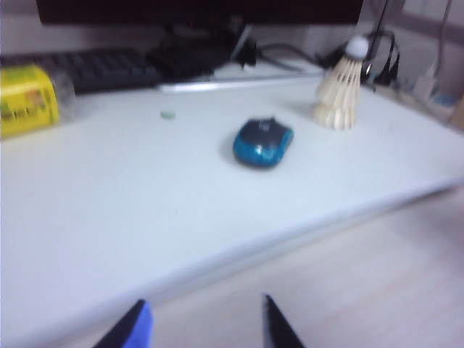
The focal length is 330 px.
Q: Relative to the camera, what is the 3D location of the mouse? Give three values in inches along the axes x right, y down, z forward.
A: (0.9, -1.3, 13.0)
